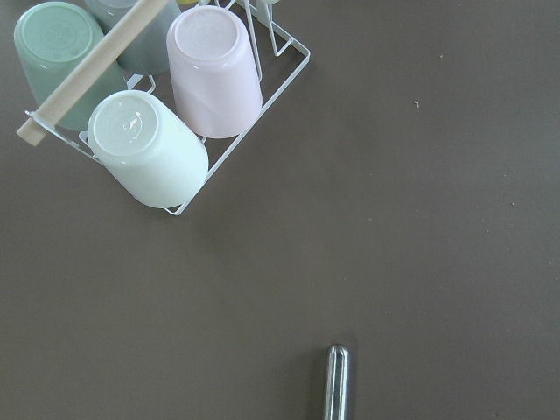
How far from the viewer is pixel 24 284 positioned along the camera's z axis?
0.416 m

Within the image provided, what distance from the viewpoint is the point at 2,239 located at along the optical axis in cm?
42.1

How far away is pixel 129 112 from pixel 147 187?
0.190ft

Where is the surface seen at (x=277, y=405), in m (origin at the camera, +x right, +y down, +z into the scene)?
(-0.003, 0.194, 0.409)

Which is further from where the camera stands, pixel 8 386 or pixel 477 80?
pixel 477 80

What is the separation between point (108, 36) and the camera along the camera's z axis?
26.6 cm

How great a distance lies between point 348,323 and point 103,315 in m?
0.251

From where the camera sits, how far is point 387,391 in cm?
41.3

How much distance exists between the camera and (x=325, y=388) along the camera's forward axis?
0.397 metres

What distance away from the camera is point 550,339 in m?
0.423

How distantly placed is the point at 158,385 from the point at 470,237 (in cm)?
35.7

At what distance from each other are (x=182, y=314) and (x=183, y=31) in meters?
0.269

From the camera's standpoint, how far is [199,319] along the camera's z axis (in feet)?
1.367

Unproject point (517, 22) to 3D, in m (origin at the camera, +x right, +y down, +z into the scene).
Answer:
(0.271, -0.217, 0.462)

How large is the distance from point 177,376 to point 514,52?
507 millimetres

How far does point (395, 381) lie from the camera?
414 mm

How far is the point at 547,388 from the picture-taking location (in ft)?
1.368

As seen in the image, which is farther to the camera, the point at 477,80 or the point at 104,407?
the point at 477,80

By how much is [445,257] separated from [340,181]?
0.448 feet

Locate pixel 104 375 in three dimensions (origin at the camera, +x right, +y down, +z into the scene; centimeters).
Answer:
(-17.7, 16.4, 40.8)

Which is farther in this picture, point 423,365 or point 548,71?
point 548,71
